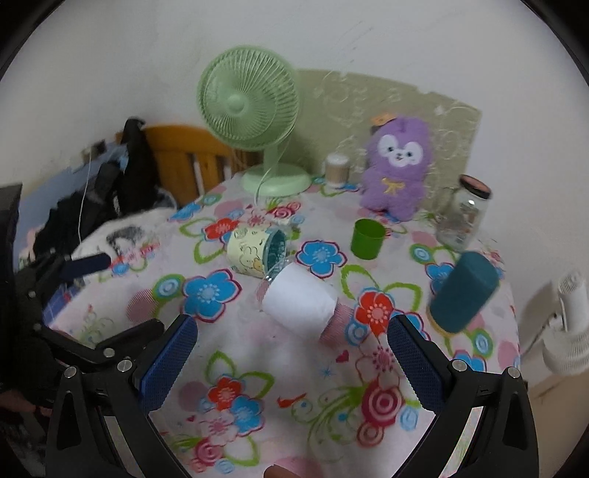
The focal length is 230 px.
* **the surface at 275,398 / the surface at 232,354 distance:** 7.0 centimeters.
* **extra camera distance the surface at 131,242 compared to the surface at 247,80:** 19.7 centimeters.
* **the surface at 296,260 distance from viewpoint:** 34.2 centimeters.
